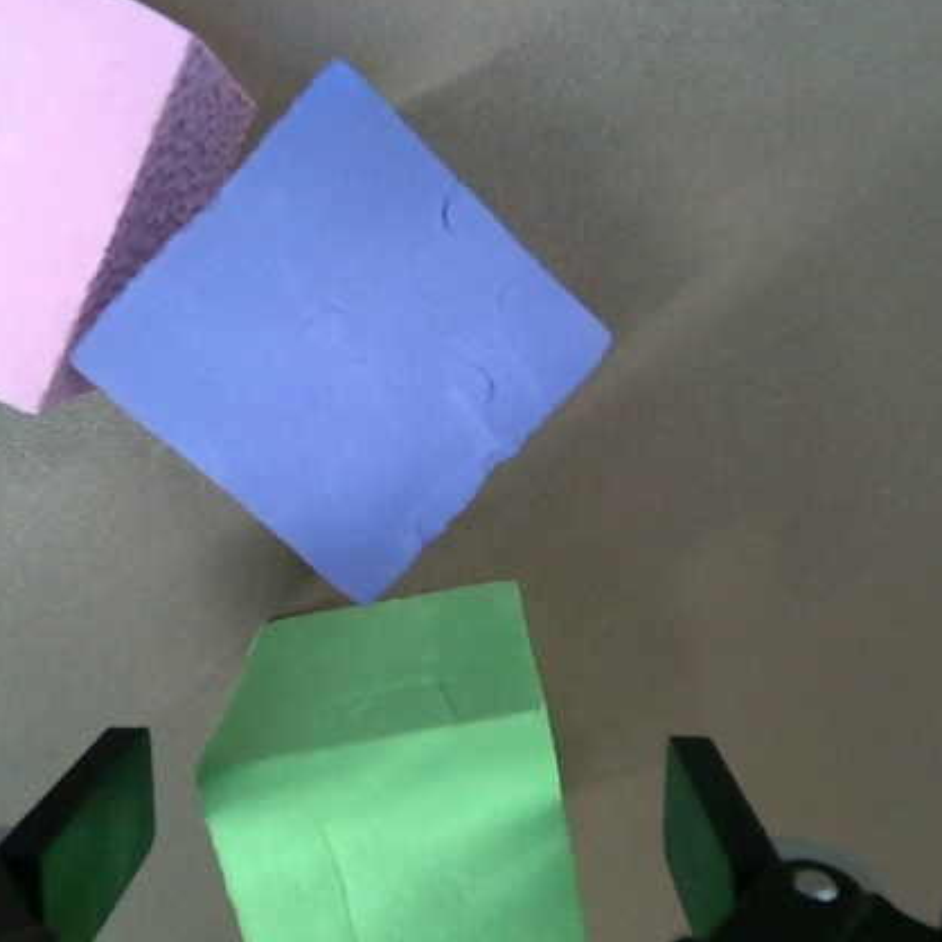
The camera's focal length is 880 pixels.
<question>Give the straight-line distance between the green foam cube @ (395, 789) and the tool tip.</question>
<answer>2.6 cm</answer>
